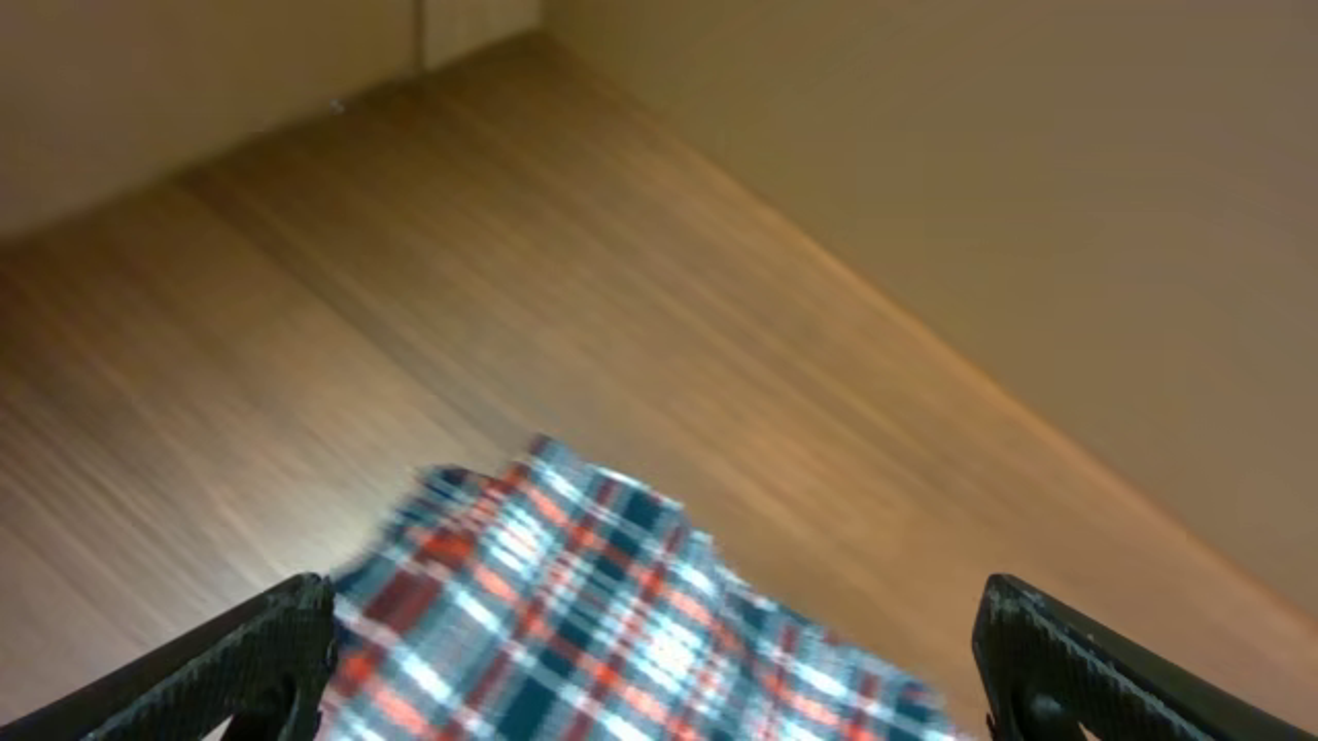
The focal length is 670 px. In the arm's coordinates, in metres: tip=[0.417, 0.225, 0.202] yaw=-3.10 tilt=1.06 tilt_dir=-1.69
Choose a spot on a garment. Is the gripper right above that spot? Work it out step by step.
Garment: at (550, 618)
Where the gripper would land: (525, 725)
Gap right in the image ≈ 0.006 m
Gap up in the image ≈ 0.037 m
Image right, in the arm's axes = (cos(yaw), sin(yaw)) = (cos(-3.10), sin(-3.10)) = (-0.999, -0.042)
Image up, in the arm's axes = (-sin(yaw), cos(yaw)) = (0.042, -0.999)
Move = gap right · image right + gap up · image up = 0.006 · (-0.999, -0.042) + 0.037 · (0.042, -0.999) = (-0.004, -0.037) m
Target = tip + move = (0.417, 0.225) + (-0.004, -0.037) = (0.413, 0.188) m
Length of the move = √((-0.004)² + (-0.037)²) = 0.037 m
Lined up (within 0.02 m)? 0.037 ≥ 0.02, so no
